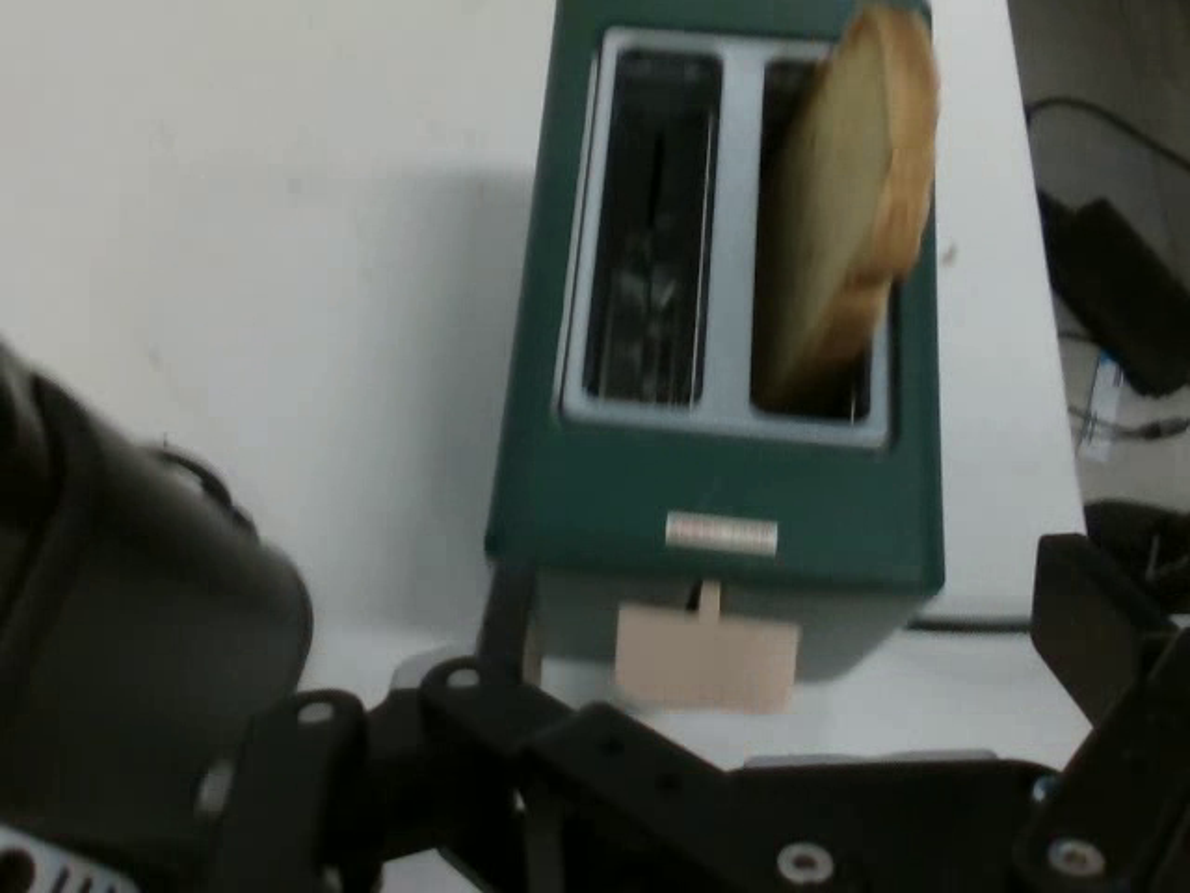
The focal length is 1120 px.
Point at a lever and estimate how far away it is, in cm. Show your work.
Location: (707, 655)
Edges: (616, 644), (798, 650)
Apparent size = sqrt((798 - 616)**2 + (650 - 644)**2) = 182 px
Real size ~ 5.2 cm
Depth = focal length * real size / apparent size = 1120 * 5.2 / 182 = 32.0 cm
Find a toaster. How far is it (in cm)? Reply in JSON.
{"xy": [726, 477], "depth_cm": 31.7}
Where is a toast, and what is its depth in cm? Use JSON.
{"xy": [858, 205], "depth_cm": 31.8}
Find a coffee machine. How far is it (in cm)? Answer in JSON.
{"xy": [112, 616], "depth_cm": 30.0}
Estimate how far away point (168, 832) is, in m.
0.377
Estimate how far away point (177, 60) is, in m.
0.583
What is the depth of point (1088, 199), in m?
1.370
